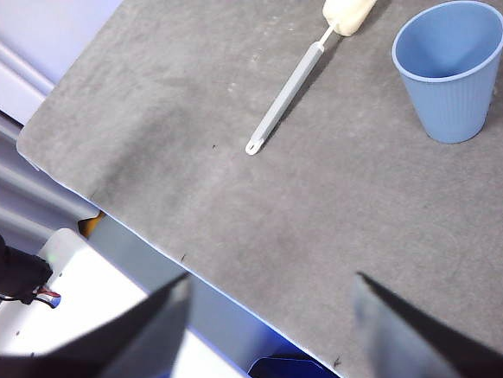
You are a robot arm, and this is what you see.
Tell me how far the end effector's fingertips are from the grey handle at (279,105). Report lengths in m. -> 0.389
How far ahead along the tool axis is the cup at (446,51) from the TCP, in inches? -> 10.6
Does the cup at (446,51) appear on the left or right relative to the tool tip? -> right
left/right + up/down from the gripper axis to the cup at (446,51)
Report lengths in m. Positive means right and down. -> 0.158, -0.075
